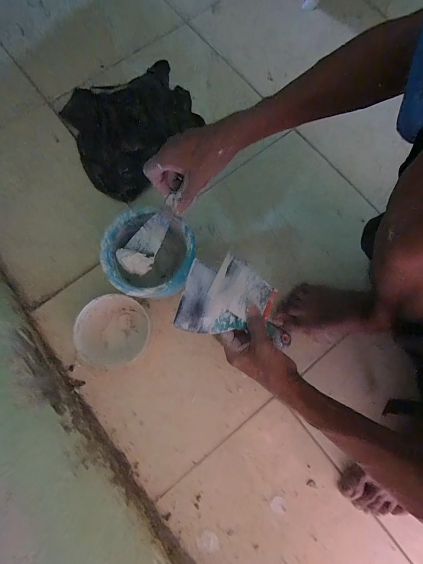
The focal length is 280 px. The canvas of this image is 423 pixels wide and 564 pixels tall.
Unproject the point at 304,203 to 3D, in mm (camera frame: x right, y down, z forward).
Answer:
(195, -165, 596)

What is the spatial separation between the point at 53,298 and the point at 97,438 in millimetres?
262

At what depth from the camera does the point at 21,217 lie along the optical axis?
584mm

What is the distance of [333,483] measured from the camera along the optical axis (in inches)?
18.48

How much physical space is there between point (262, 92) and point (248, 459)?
795mm

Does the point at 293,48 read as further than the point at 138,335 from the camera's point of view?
Yes

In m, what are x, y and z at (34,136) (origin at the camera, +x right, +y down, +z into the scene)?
(-0.388, -0.319, 0.620)

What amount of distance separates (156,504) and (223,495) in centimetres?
11.1

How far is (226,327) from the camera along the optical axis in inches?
15.44

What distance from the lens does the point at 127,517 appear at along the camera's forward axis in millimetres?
403

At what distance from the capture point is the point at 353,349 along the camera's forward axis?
0.501m

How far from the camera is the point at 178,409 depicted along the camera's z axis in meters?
0.498

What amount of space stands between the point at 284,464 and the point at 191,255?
0.384 meters

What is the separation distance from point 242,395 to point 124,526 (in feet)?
0.805

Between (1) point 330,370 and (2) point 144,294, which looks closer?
(2) point 144,294

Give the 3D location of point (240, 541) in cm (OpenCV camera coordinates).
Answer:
(4.6, 41.3, 45.0)

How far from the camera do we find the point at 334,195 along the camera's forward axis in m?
0.602

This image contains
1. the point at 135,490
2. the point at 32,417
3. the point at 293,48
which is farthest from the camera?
the point at 293,48

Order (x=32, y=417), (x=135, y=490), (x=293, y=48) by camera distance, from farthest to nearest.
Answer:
1. (x=293, y=48)
2. (x=135, y=490)
3. (x=32, y=417)

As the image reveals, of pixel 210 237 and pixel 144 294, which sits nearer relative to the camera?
pixel 144 294

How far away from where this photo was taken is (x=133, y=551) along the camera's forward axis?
365 millimetres

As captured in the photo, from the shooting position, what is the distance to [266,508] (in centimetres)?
46.2

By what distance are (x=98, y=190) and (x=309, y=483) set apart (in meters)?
0.678
